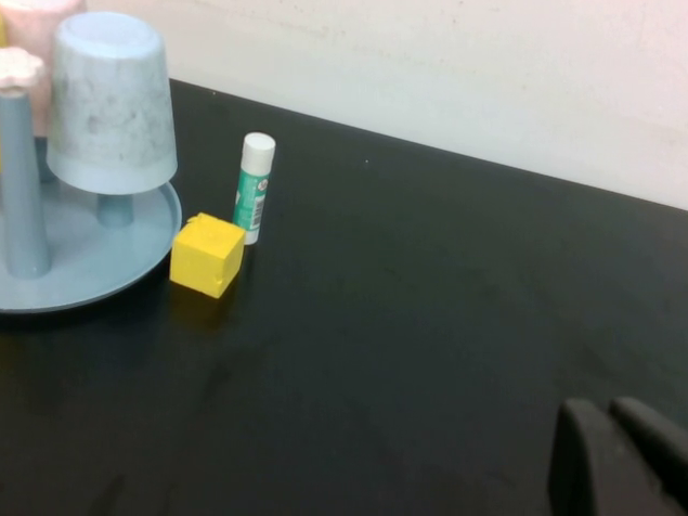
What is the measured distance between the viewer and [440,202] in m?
0.503

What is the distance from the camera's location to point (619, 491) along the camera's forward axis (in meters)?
0.084

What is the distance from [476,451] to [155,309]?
187 millimetres

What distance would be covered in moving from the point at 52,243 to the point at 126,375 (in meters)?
0.099

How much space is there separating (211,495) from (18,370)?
111 millimetres

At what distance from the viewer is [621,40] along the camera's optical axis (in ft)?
1.647

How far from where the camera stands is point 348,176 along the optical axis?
499 mm

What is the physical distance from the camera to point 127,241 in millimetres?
385

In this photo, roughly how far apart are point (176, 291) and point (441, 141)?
0.291m

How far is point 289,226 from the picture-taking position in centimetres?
43.9

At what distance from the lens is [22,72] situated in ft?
0.935

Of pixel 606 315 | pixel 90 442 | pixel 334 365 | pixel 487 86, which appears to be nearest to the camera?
pixel 90 442

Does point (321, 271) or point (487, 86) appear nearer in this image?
point (321, 271)

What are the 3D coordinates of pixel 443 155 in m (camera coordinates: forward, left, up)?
(0.556, -0.084, 0.087)

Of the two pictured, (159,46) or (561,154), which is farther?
(561,154)

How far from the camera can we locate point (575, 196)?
1.828 ft

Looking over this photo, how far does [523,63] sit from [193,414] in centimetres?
37.3

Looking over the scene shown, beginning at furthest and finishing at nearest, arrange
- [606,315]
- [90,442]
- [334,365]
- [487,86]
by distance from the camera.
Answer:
[487,86] > [606,315] > [334,365] > [90,442]

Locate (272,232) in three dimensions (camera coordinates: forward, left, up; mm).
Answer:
(429, 47, 17)

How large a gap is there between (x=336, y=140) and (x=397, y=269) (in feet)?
0.495

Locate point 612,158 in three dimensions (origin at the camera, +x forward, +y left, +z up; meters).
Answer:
(0.562, -0.227, 0.084)

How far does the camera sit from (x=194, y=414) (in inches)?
12.40
